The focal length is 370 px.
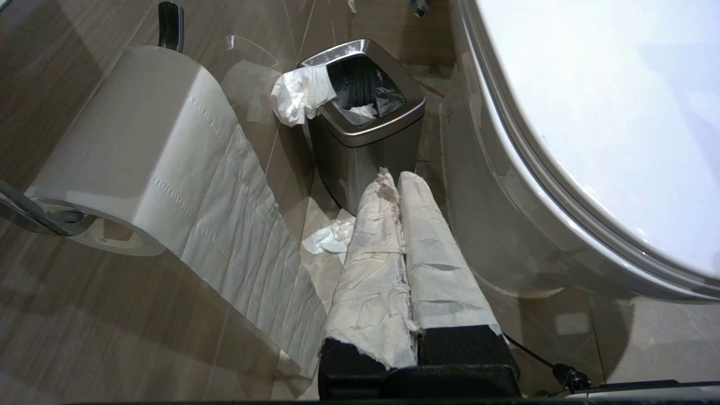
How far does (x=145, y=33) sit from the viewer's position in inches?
11.32

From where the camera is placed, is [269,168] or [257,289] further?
[269,168]

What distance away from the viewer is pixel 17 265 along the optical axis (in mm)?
206

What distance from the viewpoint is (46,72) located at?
8.38 inches

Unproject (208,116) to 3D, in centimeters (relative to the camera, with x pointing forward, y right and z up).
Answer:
(21.4, -8.9, 5.3)

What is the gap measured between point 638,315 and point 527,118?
0.551 meters

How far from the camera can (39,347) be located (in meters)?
0.224

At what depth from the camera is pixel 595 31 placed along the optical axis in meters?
0.445

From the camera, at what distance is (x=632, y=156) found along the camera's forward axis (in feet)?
1.177

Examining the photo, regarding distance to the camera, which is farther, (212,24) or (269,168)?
(269,168)

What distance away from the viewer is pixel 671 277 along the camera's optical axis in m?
0.314

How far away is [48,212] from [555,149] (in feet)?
1.294

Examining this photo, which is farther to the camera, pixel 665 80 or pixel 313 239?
pixel 313 239

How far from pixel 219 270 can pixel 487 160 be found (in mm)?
363

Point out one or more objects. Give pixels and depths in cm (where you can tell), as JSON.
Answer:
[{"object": "toilet paper roll", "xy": [129, 152], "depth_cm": 17.1}, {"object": "steel waste bin", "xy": [366, 112]}]

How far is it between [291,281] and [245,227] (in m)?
0.149

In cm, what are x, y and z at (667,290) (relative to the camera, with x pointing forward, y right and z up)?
(32.5, 27.6, -7.4)

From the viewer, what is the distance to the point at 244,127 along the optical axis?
49.8cm
